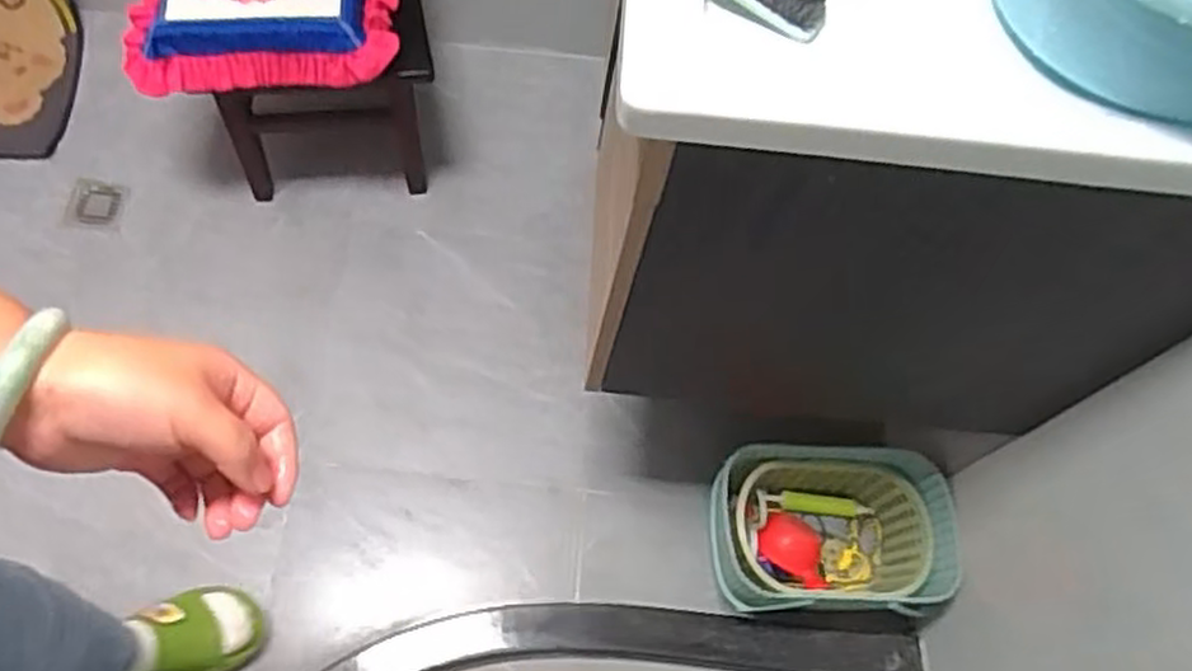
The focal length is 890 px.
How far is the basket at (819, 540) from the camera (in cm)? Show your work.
Edge pixels: (709, 529), (956, 529)
True size ≈ 30.7 cm
Apparent size = 956 - 709 = 247 px
Distance from the camera = focal length · true size / apparent size = 890 · 30.7 / 247 = 110.6 cm
